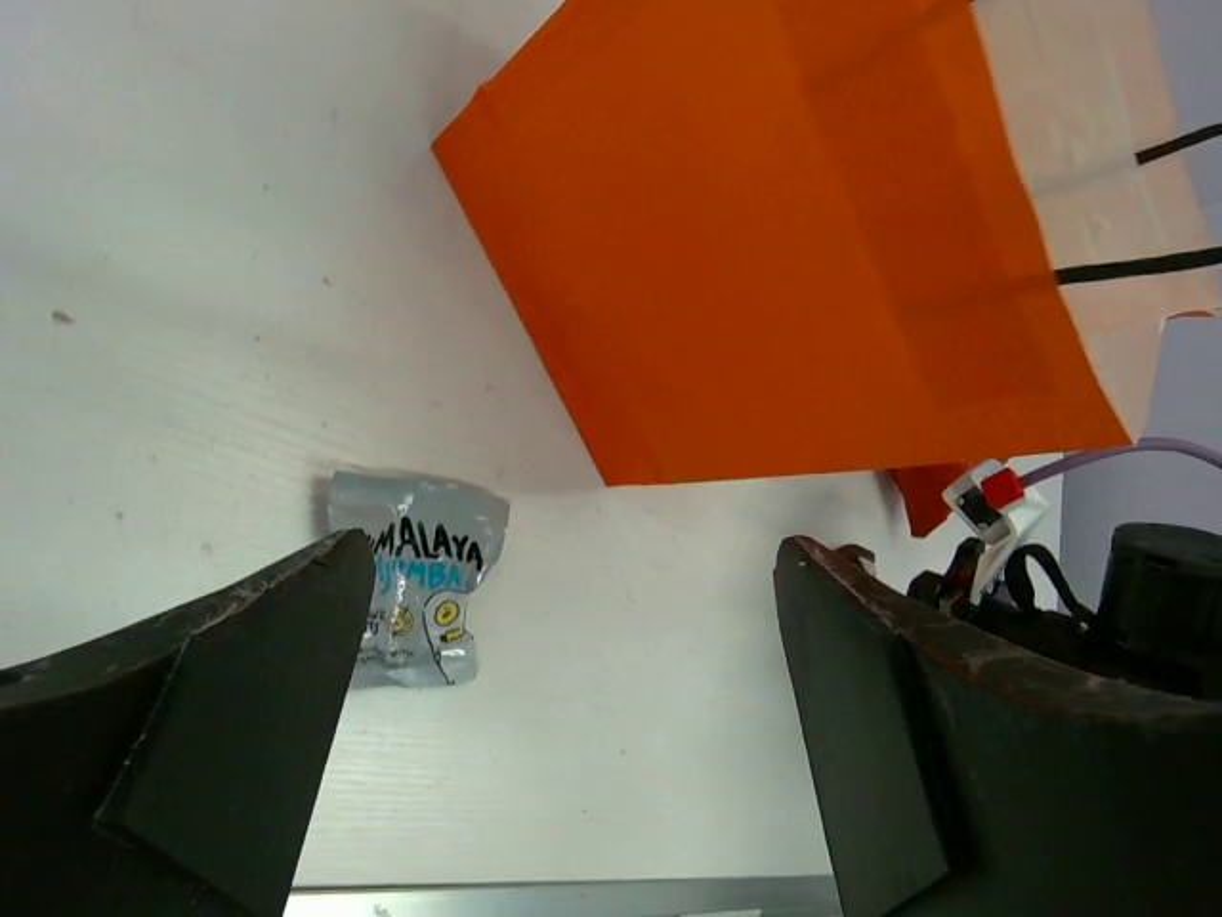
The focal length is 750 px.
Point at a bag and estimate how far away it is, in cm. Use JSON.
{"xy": [795, 237], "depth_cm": 25.3}
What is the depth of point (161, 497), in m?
0.304
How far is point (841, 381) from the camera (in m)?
0.274
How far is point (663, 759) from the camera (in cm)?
44.5
